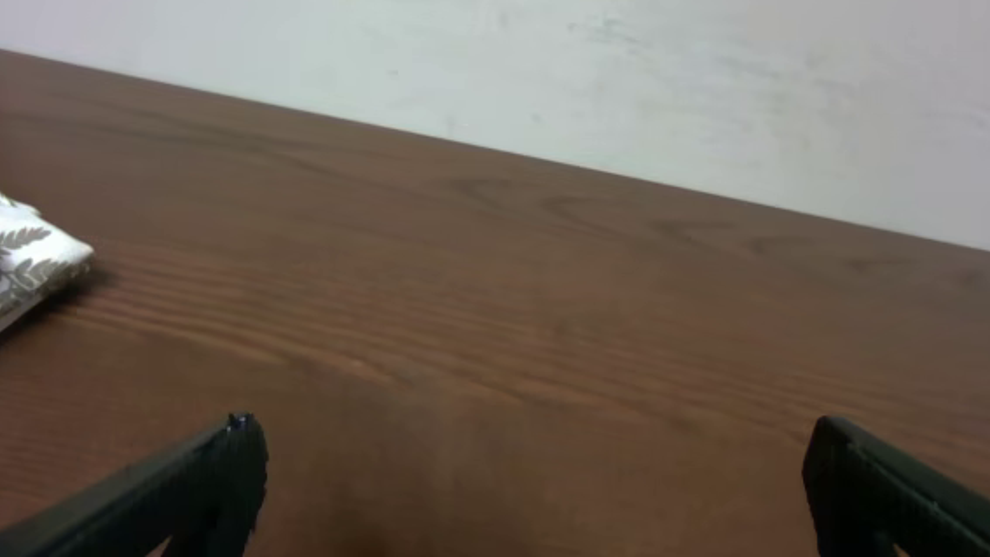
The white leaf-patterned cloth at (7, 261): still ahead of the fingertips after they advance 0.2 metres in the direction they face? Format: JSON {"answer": false}
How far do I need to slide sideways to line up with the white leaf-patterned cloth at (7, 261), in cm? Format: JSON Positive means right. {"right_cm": -25.0}
